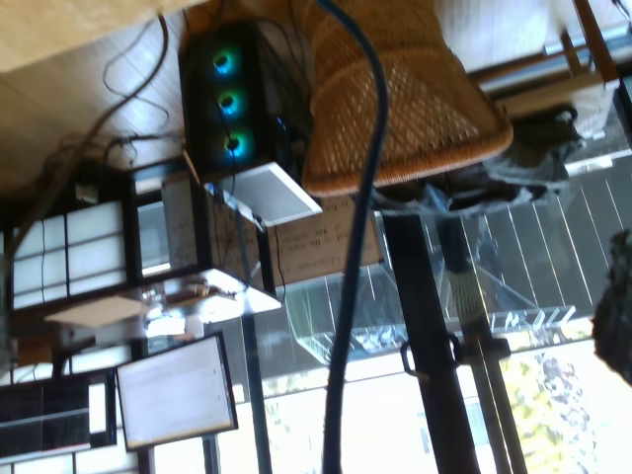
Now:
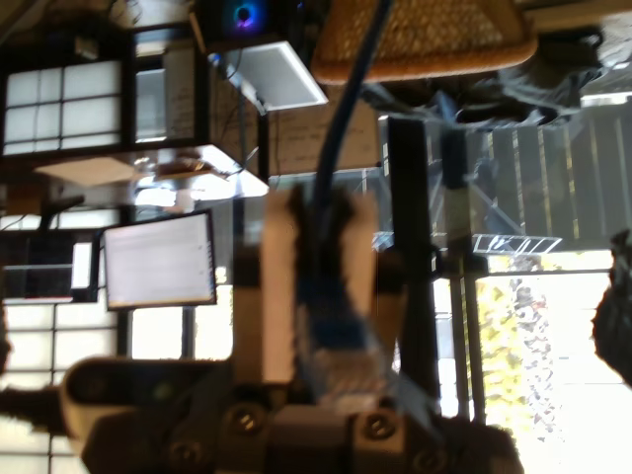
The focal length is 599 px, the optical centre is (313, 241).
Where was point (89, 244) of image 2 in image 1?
[103, 384]
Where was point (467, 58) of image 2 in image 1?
[449, 155]
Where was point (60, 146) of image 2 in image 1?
[68, 291]
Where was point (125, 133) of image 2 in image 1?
[130, 270]
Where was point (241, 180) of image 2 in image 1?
[248, 297]
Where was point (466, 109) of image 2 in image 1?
[456, 197]
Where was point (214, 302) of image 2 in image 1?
[235, 426]
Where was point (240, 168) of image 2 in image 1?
[245, 286]
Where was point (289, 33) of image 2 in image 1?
[278, 155]
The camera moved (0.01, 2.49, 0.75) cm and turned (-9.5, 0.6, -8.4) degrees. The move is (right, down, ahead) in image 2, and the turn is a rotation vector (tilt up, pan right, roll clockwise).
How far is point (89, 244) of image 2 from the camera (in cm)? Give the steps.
Same point in image 1: (103, 384)
Lens distortion: small
Without the rotation = (103, 384) rotated by (9.5, -0.6, 8.4) degrees = (89, 251)
Shift in y = 251 - 244 = 7 px, too small to triangulate
Depth by eye ≈ 227.1 cm
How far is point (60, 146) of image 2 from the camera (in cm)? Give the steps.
Same point in image 1: (68, 291)
Lens distortion: small
Without the rotation = (68, 291) rotated by (9.5, -0.6, 8.4) degrees = (62, 155)
Shift in y = 155 - 146 = 9 px, too small to triangulate
Depth by eye ≈ 257.1 cm
